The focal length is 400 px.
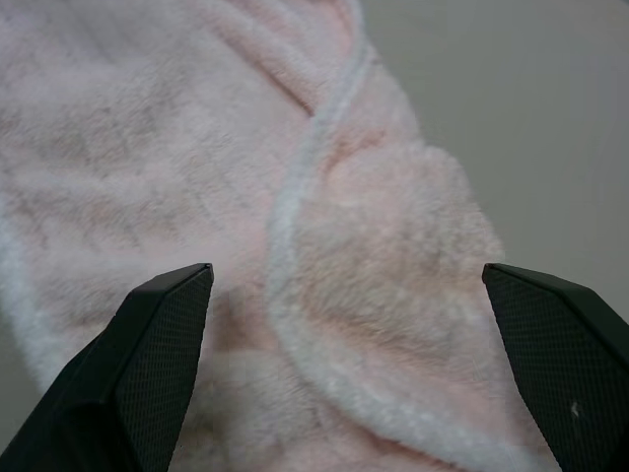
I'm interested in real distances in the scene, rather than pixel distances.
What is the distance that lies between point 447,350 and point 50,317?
0.329ft

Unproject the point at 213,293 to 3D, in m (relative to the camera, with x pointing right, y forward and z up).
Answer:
(-0.027, 0.108, -0.016)

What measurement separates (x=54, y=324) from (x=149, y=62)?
0.09m

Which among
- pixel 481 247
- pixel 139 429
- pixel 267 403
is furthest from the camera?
pixel 481 247

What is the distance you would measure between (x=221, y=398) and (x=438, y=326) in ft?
0.19

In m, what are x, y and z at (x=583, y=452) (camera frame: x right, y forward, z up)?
(0.045, 0.067, -0.036)

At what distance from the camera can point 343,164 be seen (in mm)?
133

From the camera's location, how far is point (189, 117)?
0.437ft

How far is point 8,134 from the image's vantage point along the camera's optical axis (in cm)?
11.0

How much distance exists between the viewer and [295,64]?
0.505 ft

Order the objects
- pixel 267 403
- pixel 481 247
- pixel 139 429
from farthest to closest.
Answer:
1. pixel 481 247
2. pixel 267 403
3. pixel 139 429

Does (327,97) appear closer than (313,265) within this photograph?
No

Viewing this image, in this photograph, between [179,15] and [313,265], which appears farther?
[179,15]

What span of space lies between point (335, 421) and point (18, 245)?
0.09 meters

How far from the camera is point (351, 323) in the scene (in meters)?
0.10

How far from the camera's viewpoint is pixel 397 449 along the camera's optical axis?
96 millimetres

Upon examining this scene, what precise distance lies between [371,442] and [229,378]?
0.123ft

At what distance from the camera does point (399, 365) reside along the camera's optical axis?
0.10 metres

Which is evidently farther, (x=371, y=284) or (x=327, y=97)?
(x=327, y=97)

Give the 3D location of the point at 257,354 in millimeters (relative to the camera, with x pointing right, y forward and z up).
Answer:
(-15, 102, -30)

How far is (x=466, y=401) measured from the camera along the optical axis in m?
0.11

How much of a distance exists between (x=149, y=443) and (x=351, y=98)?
0.13 m

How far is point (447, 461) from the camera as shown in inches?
3.83
